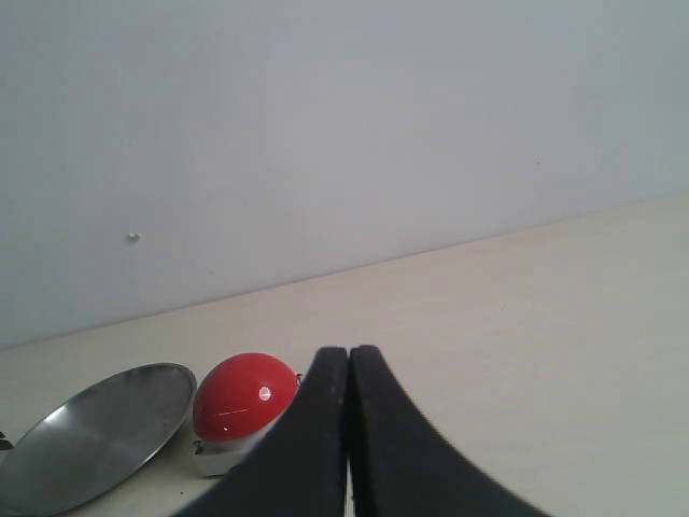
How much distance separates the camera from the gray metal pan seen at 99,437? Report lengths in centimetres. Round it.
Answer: roughly 56 centimetres
